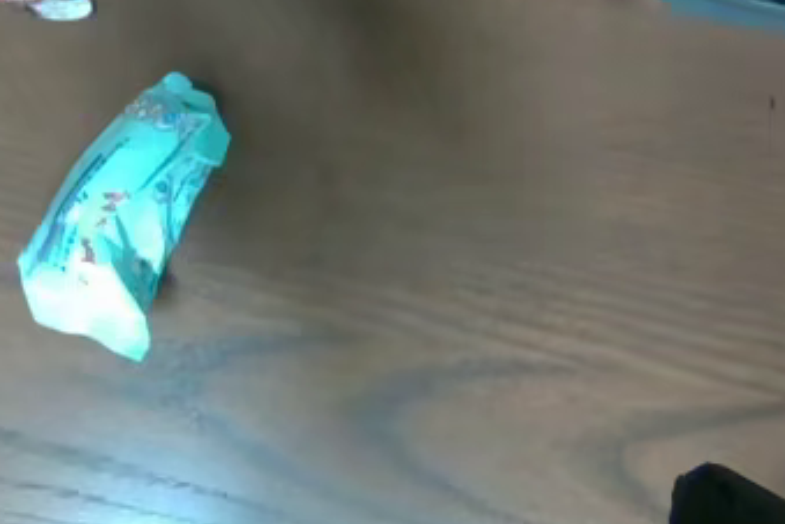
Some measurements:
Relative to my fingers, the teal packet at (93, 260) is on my left.
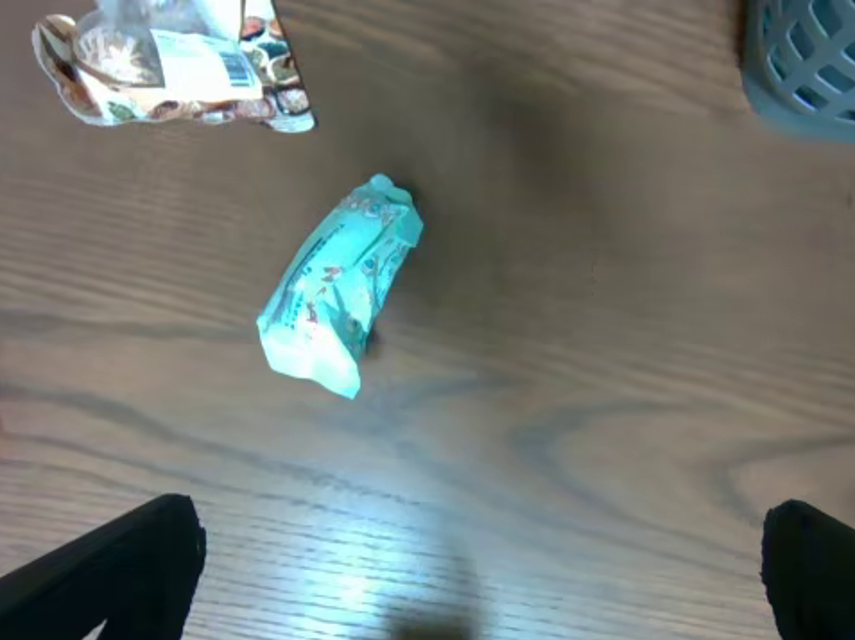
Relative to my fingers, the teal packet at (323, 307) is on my left.
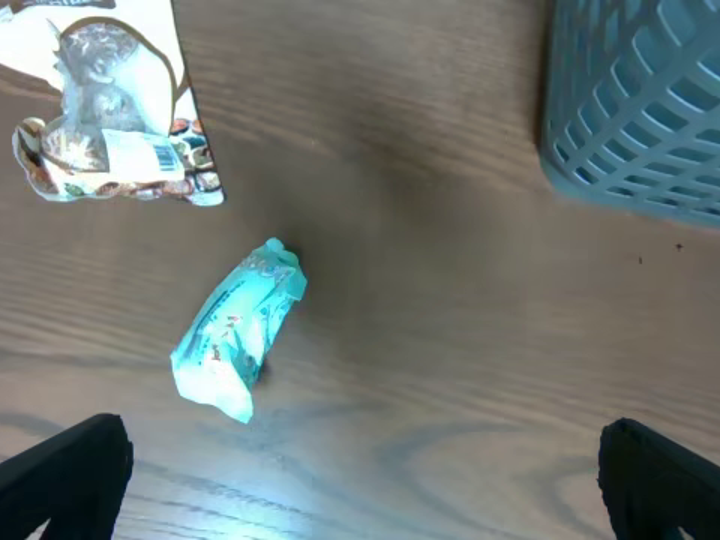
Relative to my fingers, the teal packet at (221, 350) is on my left.
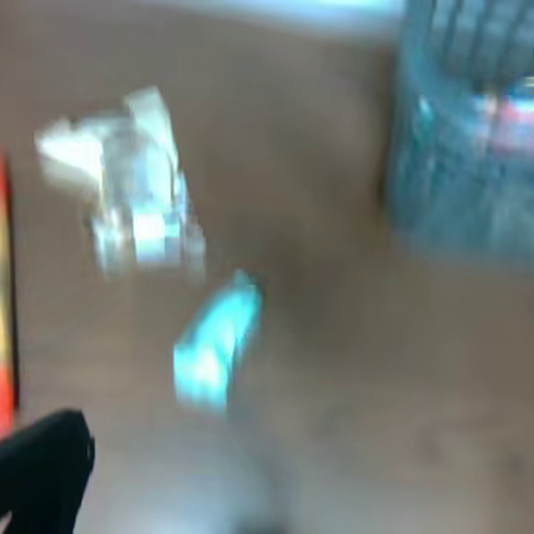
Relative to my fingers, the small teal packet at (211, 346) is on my left.
